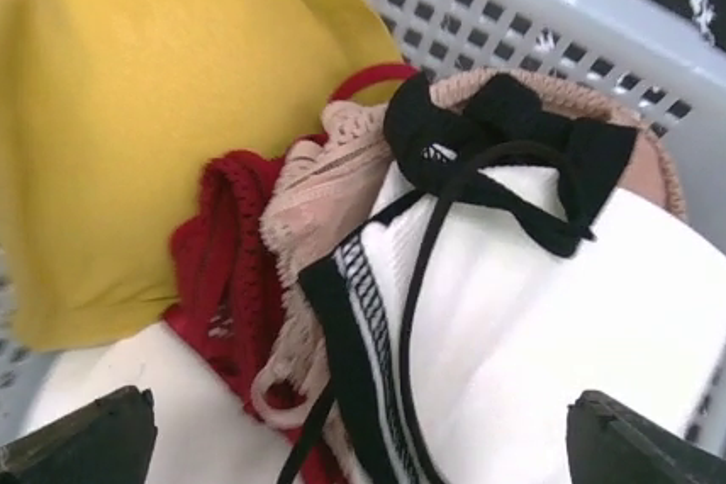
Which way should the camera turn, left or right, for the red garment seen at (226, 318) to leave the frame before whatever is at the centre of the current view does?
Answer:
Right.
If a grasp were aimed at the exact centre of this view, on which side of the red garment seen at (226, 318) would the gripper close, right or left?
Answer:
Right.
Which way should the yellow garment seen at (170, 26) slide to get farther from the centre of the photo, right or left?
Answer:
Left.
